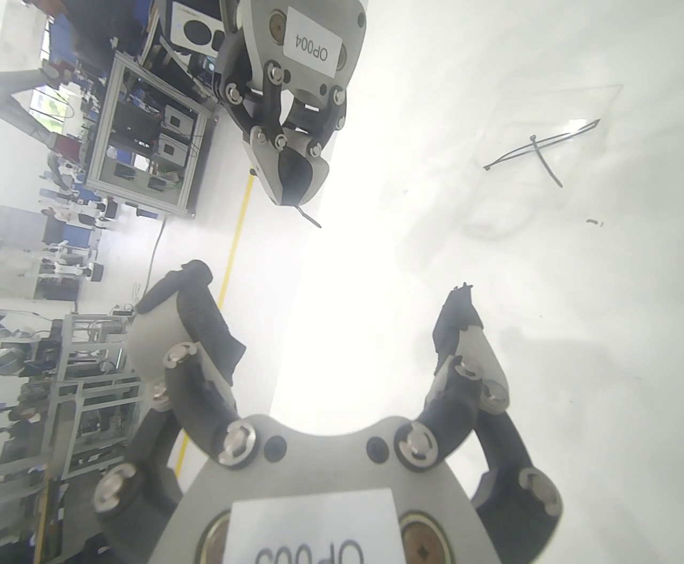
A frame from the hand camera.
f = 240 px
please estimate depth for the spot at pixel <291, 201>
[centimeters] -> 17.9 centimeters
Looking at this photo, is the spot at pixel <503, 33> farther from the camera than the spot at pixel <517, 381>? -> Yes
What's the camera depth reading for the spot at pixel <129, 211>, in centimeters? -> 462.9 centimeters
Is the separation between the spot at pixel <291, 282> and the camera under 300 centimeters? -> Yes
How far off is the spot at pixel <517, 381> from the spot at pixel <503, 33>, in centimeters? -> 42.7 centimeters
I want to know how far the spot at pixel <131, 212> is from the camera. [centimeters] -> 461.1 centimeters
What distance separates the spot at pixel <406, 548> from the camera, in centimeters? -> 4.7 centimeters
